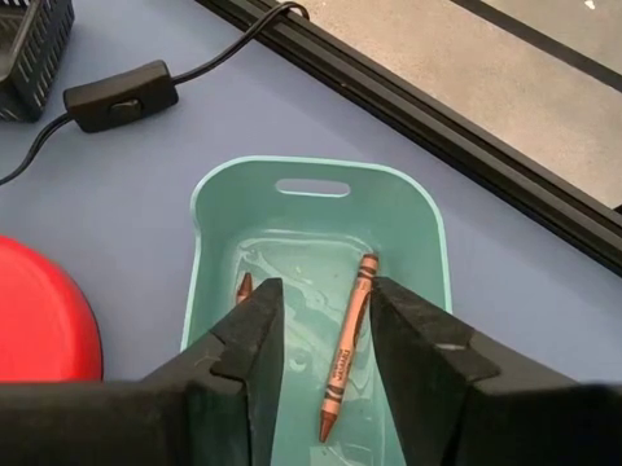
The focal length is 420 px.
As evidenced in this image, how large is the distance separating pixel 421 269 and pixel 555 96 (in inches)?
56.28

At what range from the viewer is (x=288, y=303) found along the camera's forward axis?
0.707ft

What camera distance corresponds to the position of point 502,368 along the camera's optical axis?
6.3 cm

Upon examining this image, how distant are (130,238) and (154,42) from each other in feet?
0.462

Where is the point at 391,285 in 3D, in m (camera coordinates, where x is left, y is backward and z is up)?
(-0.019, -0.100, -0.012)

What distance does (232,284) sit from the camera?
0.707 feet

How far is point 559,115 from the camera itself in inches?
51.87

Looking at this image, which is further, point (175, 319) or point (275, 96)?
point (275, 96)

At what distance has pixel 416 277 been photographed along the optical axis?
19.3 cm

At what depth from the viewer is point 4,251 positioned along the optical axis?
0.190m

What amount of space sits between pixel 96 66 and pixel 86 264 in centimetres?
13.5

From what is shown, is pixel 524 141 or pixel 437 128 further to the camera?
pixel 524 141

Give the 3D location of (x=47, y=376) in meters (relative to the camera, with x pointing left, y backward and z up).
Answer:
(0.112, -0.172, -0.061)

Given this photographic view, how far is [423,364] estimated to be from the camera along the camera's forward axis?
0.074m

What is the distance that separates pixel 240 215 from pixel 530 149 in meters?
1.270

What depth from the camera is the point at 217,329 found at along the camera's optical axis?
76mm

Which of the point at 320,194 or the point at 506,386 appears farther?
the point at 320,194

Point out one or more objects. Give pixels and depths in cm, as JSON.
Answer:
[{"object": "teal plastic tray", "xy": [417, 246], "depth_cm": 19.1}, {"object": "orange-brown crayon", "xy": [346, 343], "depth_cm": 20.4}]
